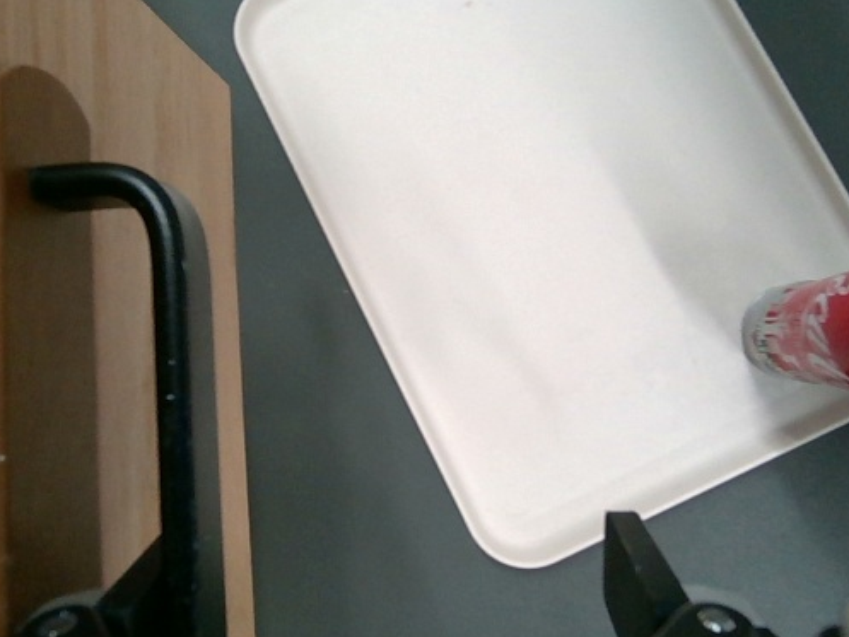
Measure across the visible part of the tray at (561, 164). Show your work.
Physical size ≈ 27.3 cm
Opposite edges: (356, 292), (782, 87)
Size in the image = √((782 − 356)² + (292 − 87)²) = 473 px
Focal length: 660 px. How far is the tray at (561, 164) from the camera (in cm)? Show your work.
Depth = focal length × physical size ÷ size in the image = 660 × 27.3 ÷ 473 = 38.1 cm
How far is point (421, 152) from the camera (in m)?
0.398
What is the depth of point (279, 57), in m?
0.409
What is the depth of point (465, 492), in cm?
38.4
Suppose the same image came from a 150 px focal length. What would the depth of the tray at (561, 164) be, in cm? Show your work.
Depth = focal length × physical size ÷ size in the image = 150 × 27.3 ÷ 473 = 8.7 cm
